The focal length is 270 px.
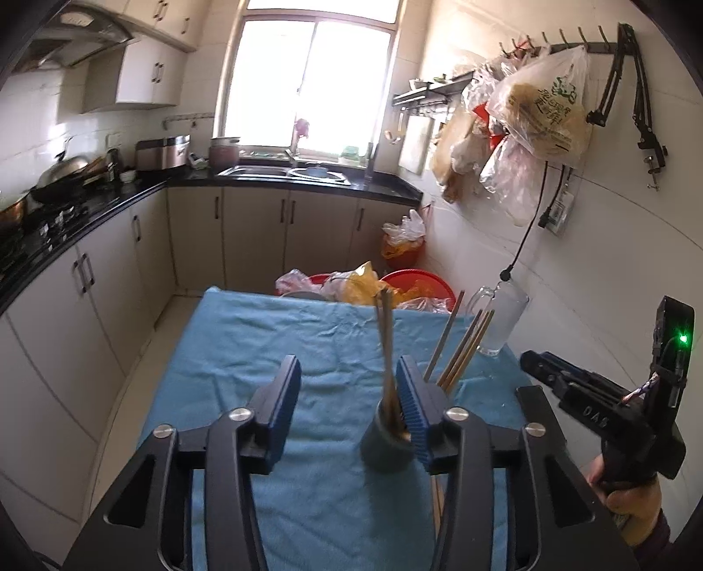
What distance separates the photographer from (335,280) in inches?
37.04

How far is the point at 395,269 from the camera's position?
1.396m

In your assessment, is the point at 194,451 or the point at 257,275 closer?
the point at 194,451

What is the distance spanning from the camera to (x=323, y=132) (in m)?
1.678

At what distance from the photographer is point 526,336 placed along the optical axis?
0.629 meters

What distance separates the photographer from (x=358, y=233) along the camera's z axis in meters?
1.466

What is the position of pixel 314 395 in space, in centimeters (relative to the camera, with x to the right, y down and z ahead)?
(-5.3, 15.4, 38.0)

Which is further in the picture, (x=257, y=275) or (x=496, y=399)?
(x=257, y=275)

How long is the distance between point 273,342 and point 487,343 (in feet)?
1.443

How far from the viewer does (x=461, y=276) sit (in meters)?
0.995

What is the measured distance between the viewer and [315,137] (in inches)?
66.70

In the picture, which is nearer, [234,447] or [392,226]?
[234,447]

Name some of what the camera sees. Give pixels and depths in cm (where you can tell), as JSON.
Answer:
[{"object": "dark grey cup", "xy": [387, 444], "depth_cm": 25.2}, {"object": "clear glass mug", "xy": [501, 321]}, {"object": "blue cloth", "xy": [264, 352], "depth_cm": 43.2}]

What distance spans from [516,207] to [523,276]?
19.9 centimetres

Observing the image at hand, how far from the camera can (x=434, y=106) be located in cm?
116.7

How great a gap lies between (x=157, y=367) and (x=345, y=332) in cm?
113.6

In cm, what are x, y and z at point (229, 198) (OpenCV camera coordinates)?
(-63.7, -49.5, 126.6)

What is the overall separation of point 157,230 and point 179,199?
8.24 inches
